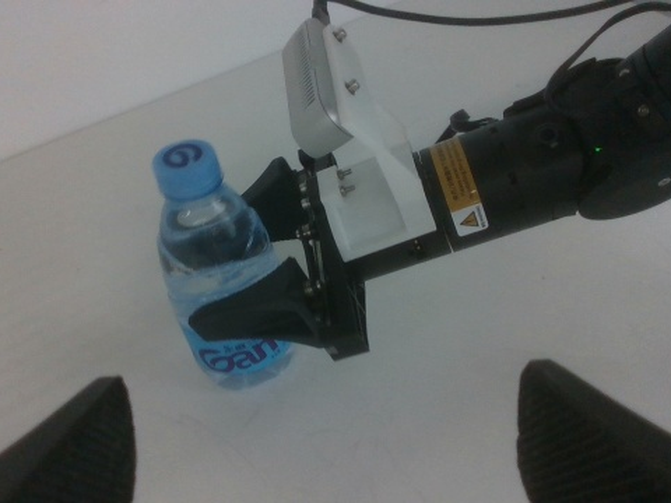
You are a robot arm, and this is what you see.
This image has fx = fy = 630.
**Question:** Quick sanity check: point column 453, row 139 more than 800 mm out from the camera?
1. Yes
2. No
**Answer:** 2. No

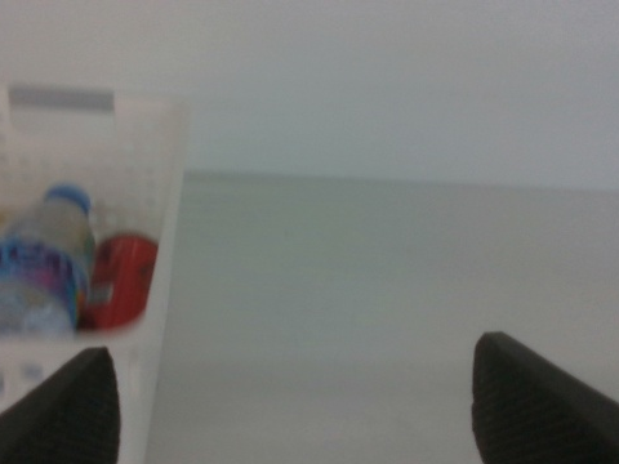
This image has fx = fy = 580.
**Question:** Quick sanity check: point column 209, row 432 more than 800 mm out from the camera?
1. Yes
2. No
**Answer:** 2. No

